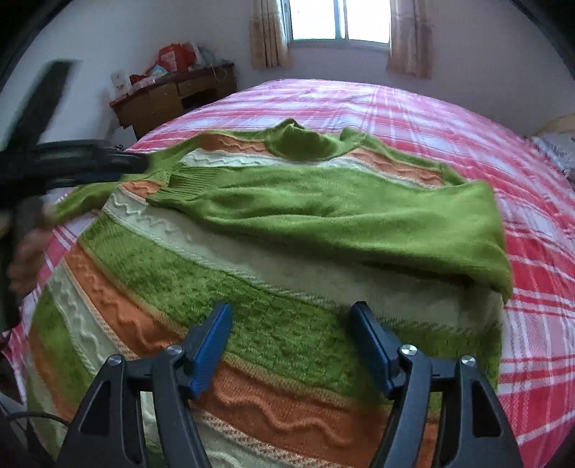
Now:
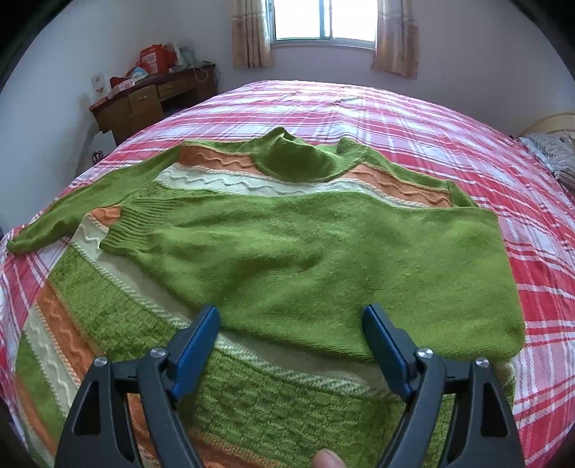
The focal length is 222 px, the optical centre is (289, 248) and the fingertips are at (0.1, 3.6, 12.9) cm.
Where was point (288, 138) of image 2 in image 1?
[297, 126]
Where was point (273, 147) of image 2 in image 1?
[283, 134]
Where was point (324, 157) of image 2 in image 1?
[327, 142]
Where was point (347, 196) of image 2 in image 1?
[342, 169]
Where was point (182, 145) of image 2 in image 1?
[204, 134]
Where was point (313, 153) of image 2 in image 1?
[317, 138]
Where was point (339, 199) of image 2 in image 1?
[335, 171]
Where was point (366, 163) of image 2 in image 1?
[363, 146]
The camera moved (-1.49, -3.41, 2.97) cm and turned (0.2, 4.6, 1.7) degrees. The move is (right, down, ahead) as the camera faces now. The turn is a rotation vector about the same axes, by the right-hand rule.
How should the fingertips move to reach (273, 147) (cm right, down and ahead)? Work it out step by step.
Same point in image 1: (283, 134)
Lens distortion: too large to triangulate
Estimated depth: about 23.5 cm
Right of the camera: about -1.9 cm
Down from the camera: about -11.5 cm
Offset = (right, down, depth) - fingertips = (-1.9, -11.5, 23.5) - (0.1, 3.6, 12.9) = (-2.0, -15.1, 10.6) cm
If I closed now, would that point be between the fingertips? no
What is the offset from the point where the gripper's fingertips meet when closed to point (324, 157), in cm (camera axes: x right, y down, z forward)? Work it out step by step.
Same point in image 1: (327, 142)
Lens distortion: small
Without the rotation = (327, 142) rotated by (-0.2, -4.6, -1.7) degrees = (306, 143)
Parallax in x = 306 - 324 = -18 px
Pixels from centre = 306 - 289 = 17 px
Depth = (focal length * move right - pixels from centre * move ahead) / parallax = (222 * (-1.49) - 17 * 2.97) / (-18) = (-330.78 - 50.49) / (-18) = -381.27 / (-18) = 21.2 cm
Right of the camera: about 3.5 cm
Down from the camera: about -9.2 cm
Offset = (right, down, depth) - fingertips = (3.5, -9.2, 21.2) - (0.1, 3.6, 12.9) = (3.4, -12.8, 8.3) cm
If I closed now, would that point be between the fingertips? no
